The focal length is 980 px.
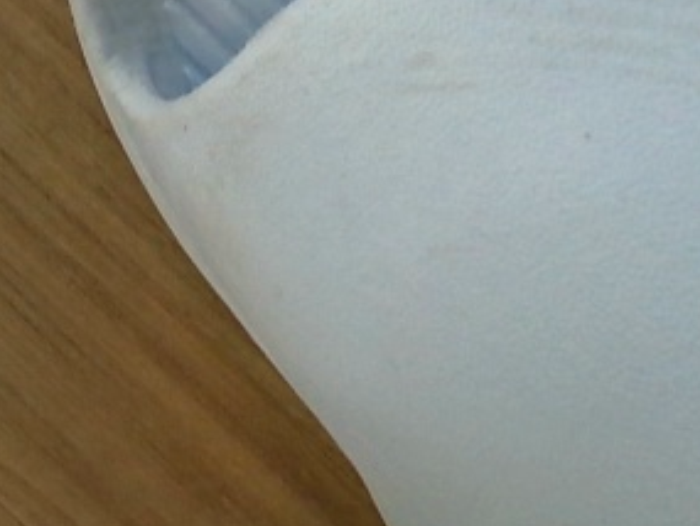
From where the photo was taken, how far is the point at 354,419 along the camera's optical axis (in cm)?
9.8

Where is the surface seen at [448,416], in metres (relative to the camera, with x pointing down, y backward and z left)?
(0.014, -0.089, -0.009)

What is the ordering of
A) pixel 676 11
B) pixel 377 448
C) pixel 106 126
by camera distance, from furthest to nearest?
pixel 106 126 > pixel 377 448 > pixel 676 11

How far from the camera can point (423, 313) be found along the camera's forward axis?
0.087m

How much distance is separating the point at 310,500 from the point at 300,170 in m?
0.090

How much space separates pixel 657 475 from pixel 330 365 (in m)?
0.033

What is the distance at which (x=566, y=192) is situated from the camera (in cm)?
7.7

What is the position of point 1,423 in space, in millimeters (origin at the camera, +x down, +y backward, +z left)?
(30, -176, 65)

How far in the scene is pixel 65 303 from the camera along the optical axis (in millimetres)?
163

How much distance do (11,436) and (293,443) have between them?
0.182ft

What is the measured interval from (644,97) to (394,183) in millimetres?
21

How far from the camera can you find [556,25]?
7.6 cm

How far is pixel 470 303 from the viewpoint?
0.084 metres

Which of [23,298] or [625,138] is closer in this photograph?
[625,138]

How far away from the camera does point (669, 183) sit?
73mm

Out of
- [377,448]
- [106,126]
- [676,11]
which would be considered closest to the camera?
[676,11]

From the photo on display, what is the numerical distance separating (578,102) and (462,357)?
0.023 m

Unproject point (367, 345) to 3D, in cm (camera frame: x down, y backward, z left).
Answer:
(0.8, -9.2, -0.1)

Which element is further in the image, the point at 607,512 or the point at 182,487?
the point at 182,487

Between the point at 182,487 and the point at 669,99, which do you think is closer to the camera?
the point at 669,99

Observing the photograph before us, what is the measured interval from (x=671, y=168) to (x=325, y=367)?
0.039 meters

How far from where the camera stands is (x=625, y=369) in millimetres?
77

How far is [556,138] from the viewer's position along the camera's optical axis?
77mm
